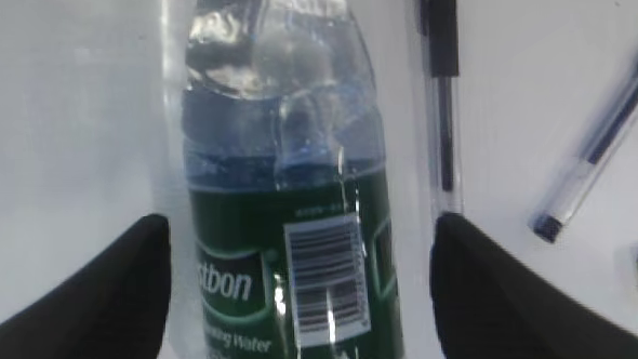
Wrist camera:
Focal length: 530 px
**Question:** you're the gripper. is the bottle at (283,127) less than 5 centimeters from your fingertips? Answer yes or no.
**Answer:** Yes.

